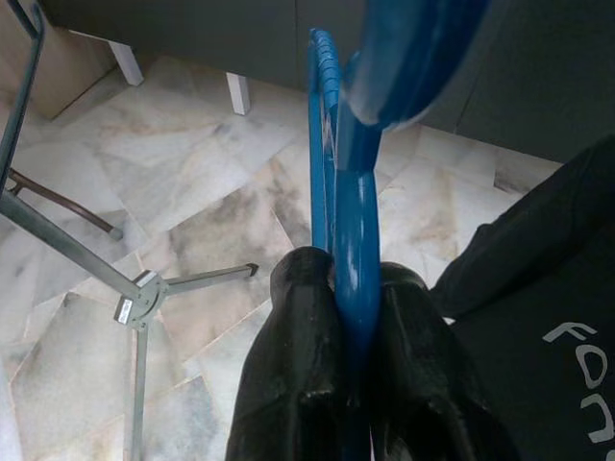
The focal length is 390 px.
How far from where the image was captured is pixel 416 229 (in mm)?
960

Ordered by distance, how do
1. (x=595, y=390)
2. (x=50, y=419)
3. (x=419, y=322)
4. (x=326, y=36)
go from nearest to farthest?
(x=419, y=322), (x=326, y=36), (x=595, y=390), (x=50, y=419)

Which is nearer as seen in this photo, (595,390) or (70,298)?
(595,390)

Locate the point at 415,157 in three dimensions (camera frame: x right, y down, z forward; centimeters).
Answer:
(29.8, -21.3, 109.2)

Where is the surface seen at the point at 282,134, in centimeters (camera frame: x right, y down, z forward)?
(-8.4, -28.9, 114.8)

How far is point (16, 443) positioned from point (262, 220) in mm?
657

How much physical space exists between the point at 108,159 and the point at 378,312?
1.206m

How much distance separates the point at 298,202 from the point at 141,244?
40.3 cm

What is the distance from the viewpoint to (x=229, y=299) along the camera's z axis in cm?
87.1

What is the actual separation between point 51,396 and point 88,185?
0.538 m

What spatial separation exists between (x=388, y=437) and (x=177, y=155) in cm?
114.3

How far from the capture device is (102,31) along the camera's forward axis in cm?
103.9

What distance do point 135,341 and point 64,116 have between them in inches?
37.10

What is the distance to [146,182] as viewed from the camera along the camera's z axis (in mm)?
1049

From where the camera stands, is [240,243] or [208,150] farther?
[208,150]

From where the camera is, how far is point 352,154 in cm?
7.0

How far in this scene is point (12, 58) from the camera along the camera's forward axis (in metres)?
1.029

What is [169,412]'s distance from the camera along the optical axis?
0.748m

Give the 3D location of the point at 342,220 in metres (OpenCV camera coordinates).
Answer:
(0.006, -0.002, 0.072)

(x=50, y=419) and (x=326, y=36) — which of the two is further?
(x=50, y=419)

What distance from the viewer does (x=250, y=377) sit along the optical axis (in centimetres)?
6.2

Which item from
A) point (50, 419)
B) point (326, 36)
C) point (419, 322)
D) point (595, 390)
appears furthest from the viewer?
point (50, 419)

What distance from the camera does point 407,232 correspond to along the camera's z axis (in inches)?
37.59
